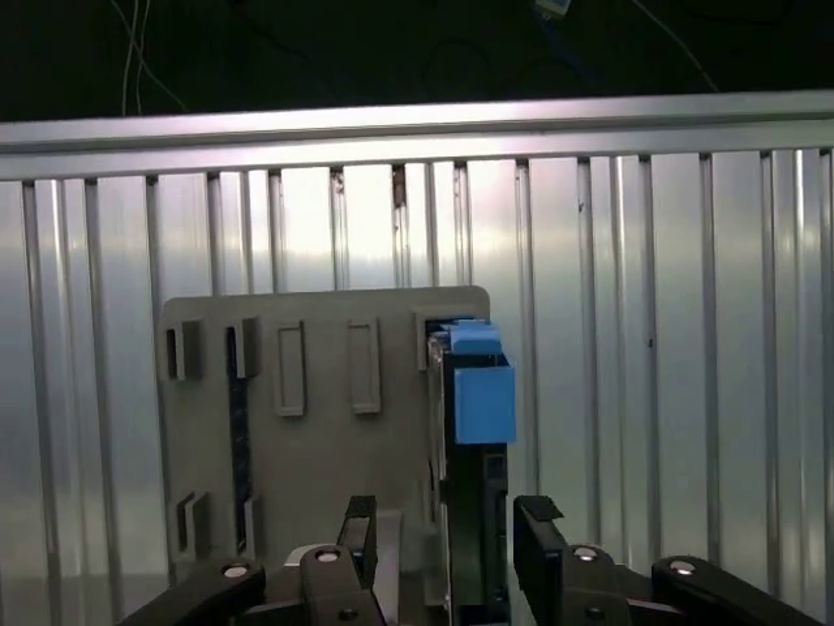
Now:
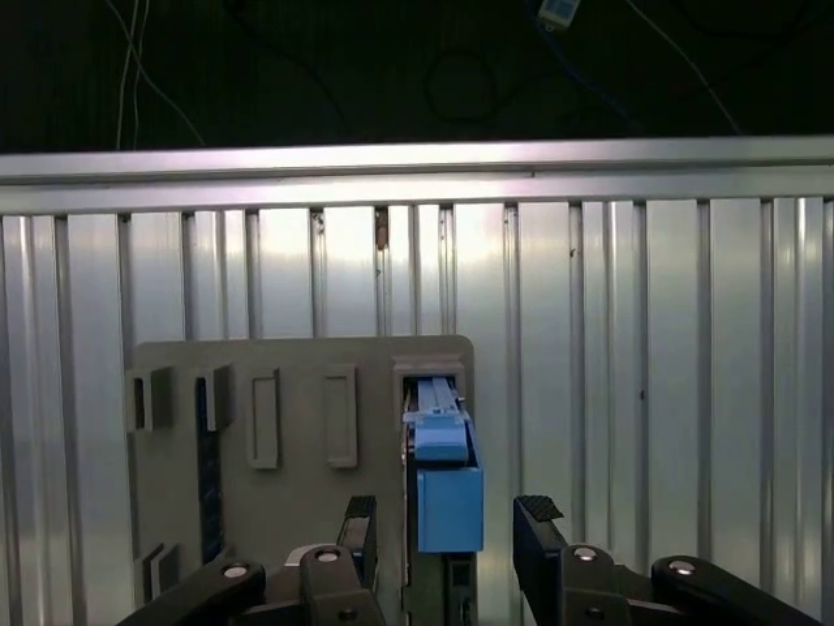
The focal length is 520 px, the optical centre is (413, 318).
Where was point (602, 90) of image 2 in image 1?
[600, 76]
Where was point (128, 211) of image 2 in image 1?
[155, 173]
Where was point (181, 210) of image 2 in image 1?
[206, 171]
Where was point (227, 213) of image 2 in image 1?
[250, 173]
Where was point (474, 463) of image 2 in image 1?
[506, 364]
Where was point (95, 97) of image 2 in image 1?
[98, 89]
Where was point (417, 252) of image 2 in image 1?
[433, 209]
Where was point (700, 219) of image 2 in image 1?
[702, 174]
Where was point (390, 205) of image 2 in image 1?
[406, 163]
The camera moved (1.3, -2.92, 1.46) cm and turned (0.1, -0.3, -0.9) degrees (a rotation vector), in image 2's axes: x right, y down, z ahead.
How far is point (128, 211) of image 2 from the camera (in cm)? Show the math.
Match in image 1: (155, 173)
Lens distortion: small
Corrected for the turn = (155, 173) rotated by (-0.1, 0.3, 0.9) degrees = (161, 170)
Shift in y = 170 - 211 = -41 px
Pixels from centre = 170 - 318 = -148 px
Depth = (focal length × move down - pixels from centre × move ahead) / shift = (520 × (-2.92) - (-148) × 1.46) / (-41) = (-1518.4 - (-216.08)) / (-41) = -1302.32 / (-41) = 31.8 cm
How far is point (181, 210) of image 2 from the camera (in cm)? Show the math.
Match in image 1: (206, 171)
Lens distortion: small
Corrected for the turn = (206, 171) rotated by (-0.1, 0.3, 0.9) degrees = (212, 169)
Shift in y = 169 - 210 = -41 px
Pixels from centre = 169 - 318 = -149 px
Depth = (focal length × move down - pixels from centre × move ahead) / shift = (520 × (-2.92) - (-149) × 1.46) / (-41) = (-1518.4 - (-217.54)) / (-41) = -1300.86 / (-41) = 31.7 cm
